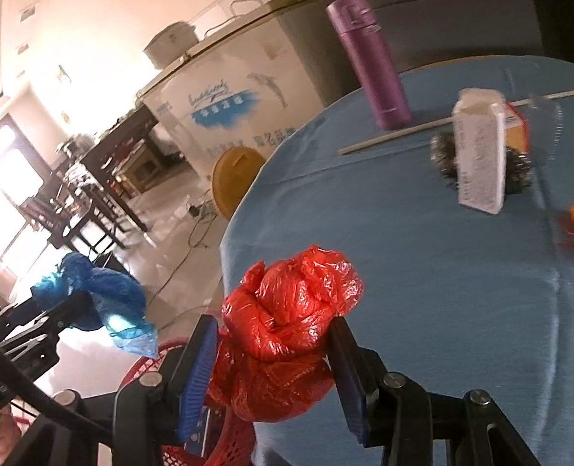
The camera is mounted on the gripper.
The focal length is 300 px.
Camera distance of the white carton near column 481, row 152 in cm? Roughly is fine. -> 23
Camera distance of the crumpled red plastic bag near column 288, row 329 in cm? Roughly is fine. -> 11
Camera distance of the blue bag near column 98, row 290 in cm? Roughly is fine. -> 19
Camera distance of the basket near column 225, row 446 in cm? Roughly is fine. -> 26
